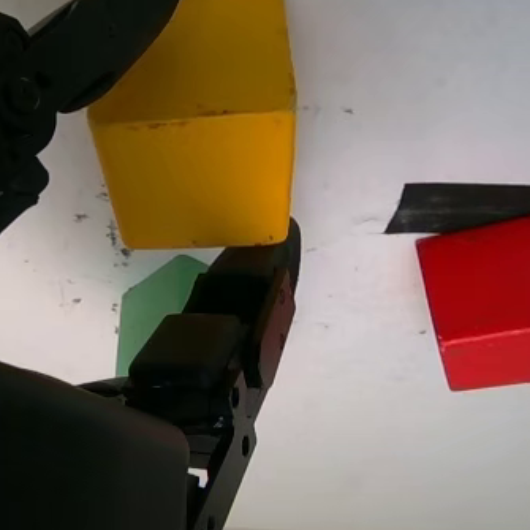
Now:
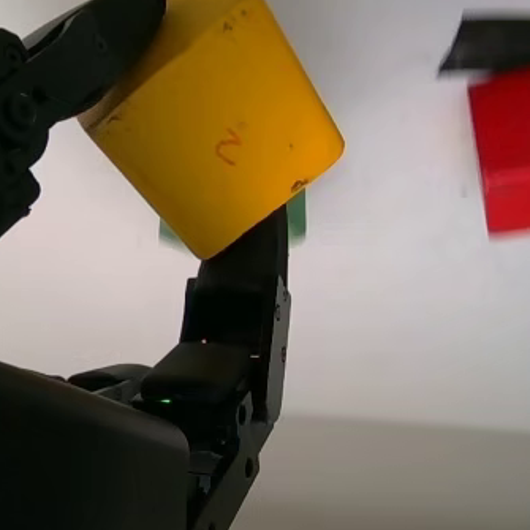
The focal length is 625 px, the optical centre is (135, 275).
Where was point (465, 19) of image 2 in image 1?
[409, 185]
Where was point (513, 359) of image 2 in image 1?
[481, 478]
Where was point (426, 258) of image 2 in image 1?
[387, 390]
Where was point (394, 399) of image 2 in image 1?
[366, 513]
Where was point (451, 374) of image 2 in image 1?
[421, 490]
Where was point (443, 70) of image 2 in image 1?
[390, 233]
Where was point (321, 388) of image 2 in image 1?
[291, 504]
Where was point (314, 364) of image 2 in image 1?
[281, 483]
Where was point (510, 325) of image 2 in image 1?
[475, 447]
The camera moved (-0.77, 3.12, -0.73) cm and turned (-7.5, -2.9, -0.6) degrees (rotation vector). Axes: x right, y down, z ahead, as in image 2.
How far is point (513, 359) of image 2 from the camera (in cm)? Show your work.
Match in image 1: (481, 478)
Lens distortion: small
With the camera's turn undone = (481, 478) rotated by (7.5, 2.9, 0.6) degrees = (509, 399)
Parallax in y = 399 - 359 = 40 px
Pixels from centre = 399 - 275 = 124 px
Depth = (focal length × move down - pixels from centre × move ahead) / parallax = (625 × 3.12 - 124 × (-0.73)) / 40 = (1950 - (-90.52)) / 40 = 2040.52 / 40 = 51.0 cm
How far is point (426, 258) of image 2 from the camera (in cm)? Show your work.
Match in image 1: (387, 390)
Lens distortion: small
With the camera's turn undone = (387, 390) rotated by (7.5, 2.9, 0.6) degrees = (419, 311)
Parallax in y = 311 - 258 = 53 px
Pixels from centre = 311 - 275 = 36 px
Depth = (focal length × move down - pixels from centre × move ahead) / parallax = (625 × 3.12 - 36 × (-0.73)) / 53 = (1950 - (-26.28)) / 53 = 1976.28 / 53 = 37.3 cm
